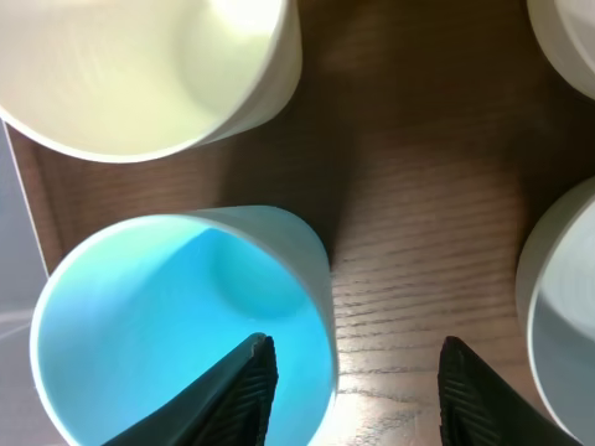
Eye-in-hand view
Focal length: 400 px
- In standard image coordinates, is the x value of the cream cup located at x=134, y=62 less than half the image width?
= yes
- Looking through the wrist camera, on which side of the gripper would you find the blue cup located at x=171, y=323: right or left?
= left
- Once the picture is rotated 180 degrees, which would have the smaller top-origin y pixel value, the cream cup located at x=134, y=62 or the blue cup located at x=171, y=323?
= the blue cup
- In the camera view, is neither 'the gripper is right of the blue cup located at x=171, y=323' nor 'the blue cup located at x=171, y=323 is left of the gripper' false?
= yes
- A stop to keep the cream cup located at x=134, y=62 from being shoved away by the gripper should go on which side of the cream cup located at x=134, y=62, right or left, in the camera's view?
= left
